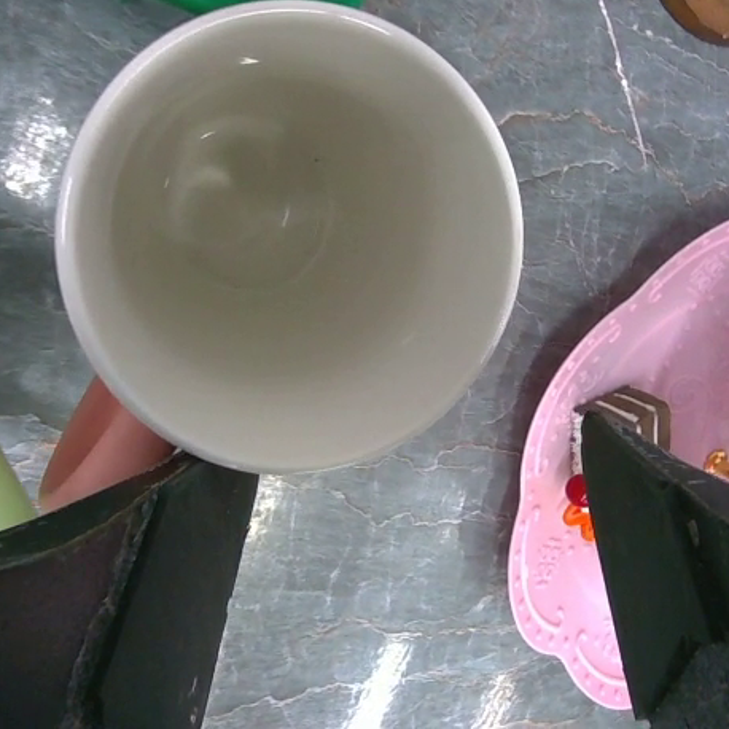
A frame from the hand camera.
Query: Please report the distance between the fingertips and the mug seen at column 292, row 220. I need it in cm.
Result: 7.2cm
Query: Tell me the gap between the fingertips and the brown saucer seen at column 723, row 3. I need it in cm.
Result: 20.8cm
